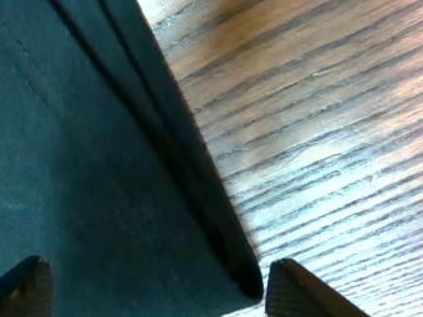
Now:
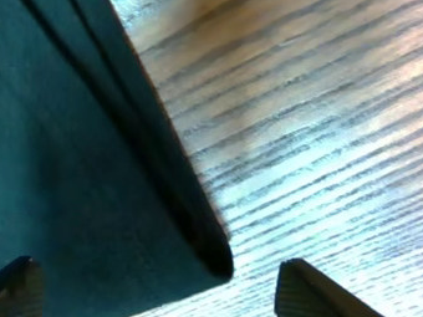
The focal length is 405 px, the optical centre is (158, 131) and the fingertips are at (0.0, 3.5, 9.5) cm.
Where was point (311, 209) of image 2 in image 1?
[341, 233]
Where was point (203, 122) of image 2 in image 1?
[237, 147]
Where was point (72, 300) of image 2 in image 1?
[106, 315]
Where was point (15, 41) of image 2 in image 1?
[62, 69]
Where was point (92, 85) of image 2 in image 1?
[133, 110]
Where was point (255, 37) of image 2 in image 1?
[290, 67]
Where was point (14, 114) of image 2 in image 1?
[57, 136]
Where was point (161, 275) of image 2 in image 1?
[194, 294]
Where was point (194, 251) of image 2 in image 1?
[227, 272]
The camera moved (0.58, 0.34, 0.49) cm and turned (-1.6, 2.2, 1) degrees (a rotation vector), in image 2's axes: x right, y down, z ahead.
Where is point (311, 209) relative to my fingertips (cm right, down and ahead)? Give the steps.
In image 1: (341, 233)
Lens distortion: small
Without the rotation = (341, 233) rotated by (1.6, -2.2, -1) degrees = (323, 216)
Disparity in x = 323 − 311 = 12 px
Pixels from centre = 323 − 158 = 165 px
Depth = (focal length × move right − pixels from centre × move ahead) ÷ disparity = (405 × 0.58 − 165 × 0.49) ÷ 12 = (234.9 − 80.85) ÷ 12 = 154.05 ÷ 12 = 12.8 cm
Right of the camera = (x − centre x) × depth ÷ focal length = (311 − 158) × 12.8 ÷ 405 = 4.8 cm
Down from the camera = (y − centre y) × depth ÷ focal length = (209 − 131) × 12.8 ÷ 405 = 2.5 cm
From the fingertips = (right, down, depth) − fingertips = (4.8, 2.5, 12.8) − (0.0, 3.5, 9.5) = (4.8, -1.0, 3.3) cm
Is that point where the fingertips would close? no
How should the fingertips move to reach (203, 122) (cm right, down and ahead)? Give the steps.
In image 1: (237, 147)
Lens distortion: small
Without the rotation = (237, 147) rotated by (1.6, -2.2, -1) degrees = (221, 134)
Disparity in x = 221 − 203 = 18 px
Pixels from centre = 221 − 158 = 63 px
Depth = (focal length × move right − pixels from centre × move ahead) ÷ disparity = (405 × 0.58 − 63 × 0.49) ÷ 18 = (234.9 − 30.87) ÷ 18 = 204.03 ÷ 18 = 11.3 cm
Right of the camera = (x − centre x) × depth ÷ focal length = (203 − 158) × 11.3 ÷ 405 = 1.3 cm
Down from the camera = (y − centre y) × depth ÷ focal length = (122 − 131) × 11.3 ÷ 405 = -0.3 cm
From the fingertips = (right, down, depth) − fingertips = (1.3, -0.3, 11.3) − (0.0, 3.5, 9.5) = (1.3, -3.8, 1.8) cm
Is that point where the fingertips would close? no
